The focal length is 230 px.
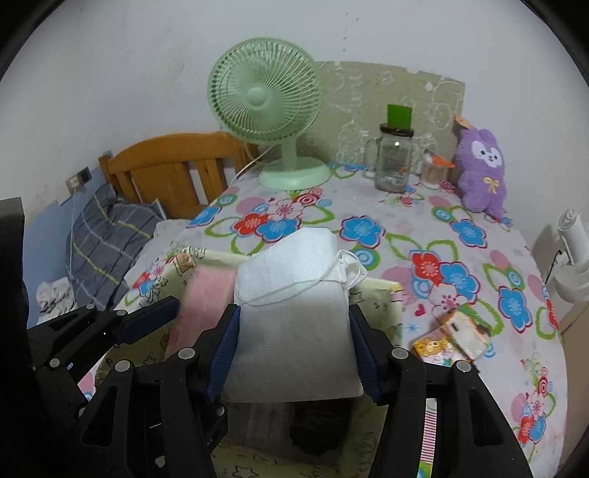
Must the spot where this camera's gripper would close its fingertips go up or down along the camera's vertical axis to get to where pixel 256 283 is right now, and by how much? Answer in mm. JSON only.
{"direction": "up", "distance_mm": 20}

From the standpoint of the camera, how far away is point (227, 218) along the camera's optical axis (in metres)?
0.420

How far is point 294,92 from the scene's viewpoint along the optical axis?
30.5 centimetres

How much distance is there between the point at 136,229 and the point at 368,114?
876mm

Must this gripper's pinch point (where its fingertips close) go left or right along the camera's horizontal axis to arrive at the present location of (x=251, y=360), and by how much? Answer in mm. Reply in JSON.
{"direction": "left", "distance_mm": 20}

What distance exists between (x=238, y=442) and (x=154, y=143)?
35.94 inches

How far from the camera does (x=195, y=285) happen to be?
162 millimetres

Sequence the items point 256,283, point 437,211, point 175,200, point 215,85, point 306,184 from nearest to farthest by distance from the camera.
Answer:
point 256,283, point 215,85, point 437,211, point 306,184, point 175,200

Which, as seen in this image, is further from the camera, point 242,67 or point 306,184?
point 306,184

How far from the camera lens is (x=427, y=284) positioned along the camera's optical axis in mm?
262

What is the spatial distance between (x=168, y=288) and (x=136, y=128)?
91.3 centimetres

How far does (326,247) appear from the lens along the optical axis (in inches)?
4.54

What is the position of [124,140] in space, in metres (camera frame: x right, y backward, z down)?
(-0.773, -0.734, -0.514)

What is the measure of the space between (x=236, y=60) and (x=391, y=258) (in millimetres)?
411

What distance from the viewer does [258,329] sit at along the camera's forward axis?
101mm

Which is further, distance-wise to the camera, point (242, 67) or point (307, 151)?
point (307, 151)

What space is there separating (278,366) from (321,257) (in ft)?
0.182

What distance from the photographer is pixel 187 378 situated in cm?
6.4

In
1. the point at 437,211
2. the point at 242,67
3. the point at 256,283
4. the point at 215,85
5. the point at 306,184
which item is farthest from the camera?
the point at 306,184

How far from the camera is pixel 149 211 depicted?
80.7 centimetres

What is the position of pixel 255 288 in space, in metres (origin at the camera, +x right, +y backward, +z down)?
(-0.020, -0.117, 0.019)

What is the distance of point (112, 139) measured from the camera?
2.463 feet

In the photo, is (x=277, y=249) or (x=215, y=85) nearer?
(x=277, y=249)

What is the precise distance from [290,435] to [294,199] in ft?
1.307

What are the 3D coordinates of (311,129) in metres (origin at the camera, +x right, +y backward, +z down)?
(0.051, -0.545, -0.327)

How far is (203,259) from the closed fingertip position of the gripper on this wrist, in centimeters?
11.2

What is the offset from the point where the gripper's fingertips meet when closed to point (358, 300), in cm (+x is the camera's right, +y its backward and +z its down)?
(5.0, -3.8, 0.1)
